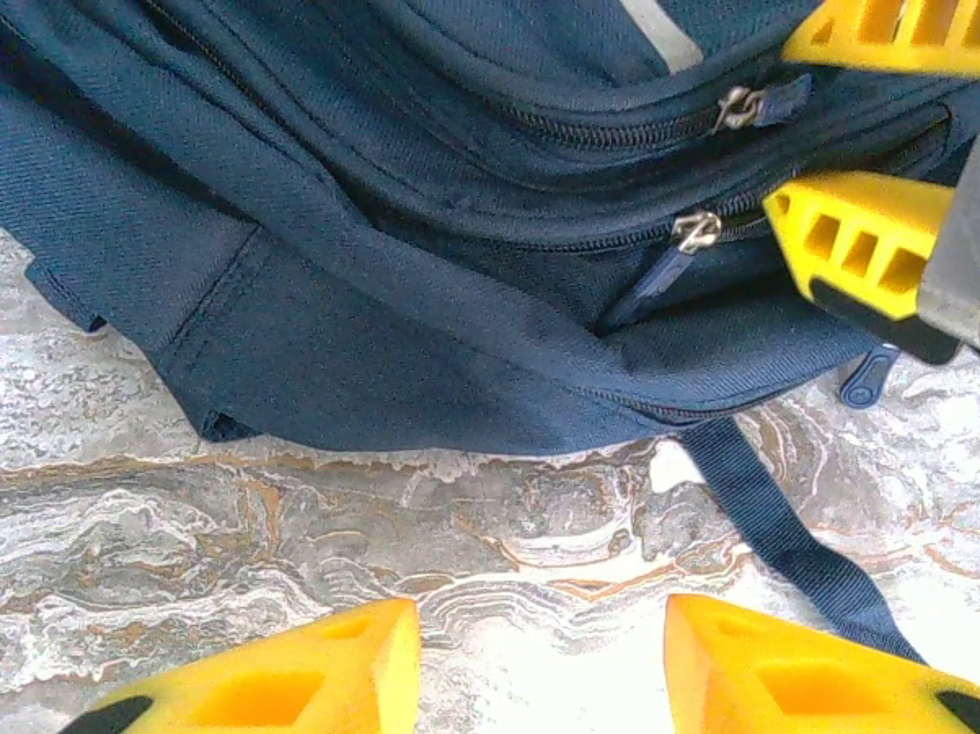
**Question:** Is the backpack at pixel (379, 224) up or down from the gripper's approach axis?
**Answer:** up

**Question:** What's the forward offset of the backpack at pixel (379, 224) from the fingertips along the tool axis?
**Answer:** 10.0 cm

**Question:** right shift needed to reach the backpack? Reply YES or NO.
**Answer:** NO

